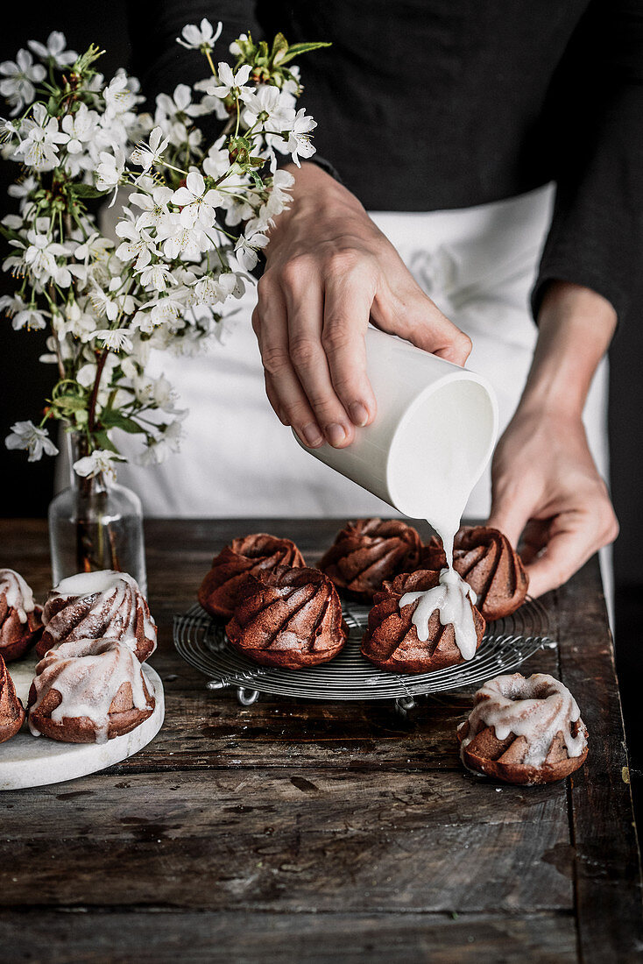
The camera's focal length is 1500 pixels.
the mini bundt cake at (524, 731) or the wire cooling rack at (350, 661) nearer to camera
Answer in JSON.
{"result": "mini bundt cake"}
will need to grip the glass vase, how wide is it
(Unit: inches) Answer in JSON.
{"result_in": 2.5}
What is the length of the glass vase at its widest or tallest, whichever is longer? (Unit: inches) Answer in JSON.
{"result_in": 4.5}
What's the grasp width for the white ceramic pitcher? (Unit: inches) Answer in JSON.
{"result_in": 3.7}
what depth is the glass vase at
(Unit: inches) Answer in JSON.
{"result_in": 38.2}
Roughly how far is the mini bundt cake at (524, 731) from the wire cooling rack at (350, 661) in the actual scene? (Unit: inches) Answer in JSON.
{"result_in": 5.8}
